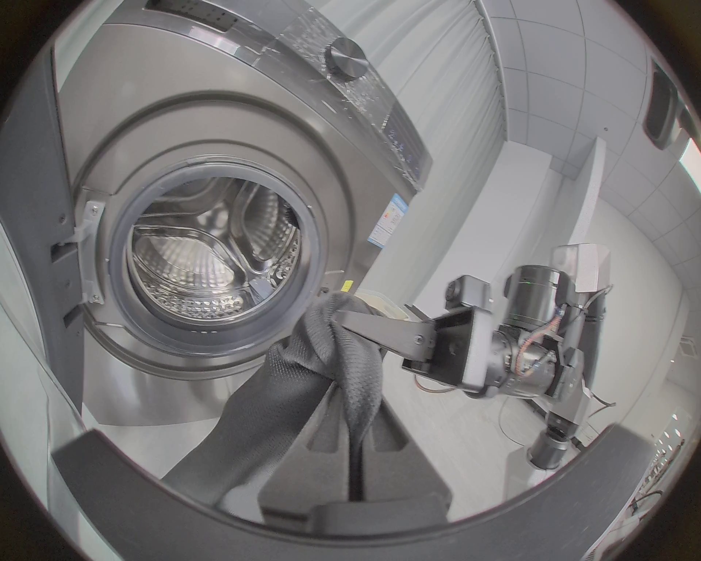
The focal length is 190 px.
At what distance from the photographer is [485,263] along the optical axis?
6.635 feet

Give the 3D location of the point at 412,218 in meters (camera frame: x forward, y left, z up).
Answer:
(1.398, -0.484, 0.481)

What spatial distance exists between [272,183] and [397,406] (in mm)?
1016

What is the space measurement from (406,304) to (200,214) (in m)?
2.334

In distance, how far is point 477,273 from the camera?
81.12 inches

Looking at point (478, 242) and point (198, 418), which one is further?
point (478, 242)

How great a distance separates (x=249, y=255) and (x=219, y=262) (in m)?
0.092

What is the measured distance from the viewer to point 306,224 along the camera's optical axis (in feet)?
0.904

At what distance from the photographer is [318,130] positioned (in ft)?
0.648

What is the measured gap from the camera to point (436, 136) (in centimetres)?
102.6

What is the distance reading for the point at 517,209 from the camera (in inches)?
70.64

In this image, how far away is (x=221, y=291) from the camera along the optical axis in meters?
0.522

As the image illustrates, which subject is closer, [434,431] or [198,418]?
[198,418]

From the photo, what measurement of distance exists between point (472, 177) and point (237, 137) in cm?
228.6

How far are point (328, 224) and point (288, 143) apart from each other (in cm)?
14.1

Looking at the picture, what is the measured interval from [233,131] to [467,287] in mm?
283

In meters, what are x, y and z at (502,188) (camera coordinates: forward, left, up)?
(1.865, -1.948, 1.173)

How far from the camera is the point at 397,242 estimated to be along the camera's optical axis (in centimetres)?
144.6

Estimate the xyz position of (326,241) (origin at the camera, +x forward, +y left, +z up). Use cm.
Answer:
(32.6, 4.1, 6.8)

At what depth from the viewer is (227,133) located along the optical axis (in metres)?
0.150

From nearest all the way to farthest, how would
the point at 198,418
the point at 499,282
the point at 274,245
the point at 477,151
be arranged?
the point at 198,418, the point at 274,245, the point at 477,151, the point at 499,282

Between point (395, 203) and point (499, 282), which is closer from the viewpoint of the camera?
point (395, 203)

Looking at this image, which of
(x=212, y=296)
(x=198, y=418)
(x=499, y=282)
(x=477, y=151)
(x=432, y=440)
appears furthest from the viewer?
(x=499, y=282)
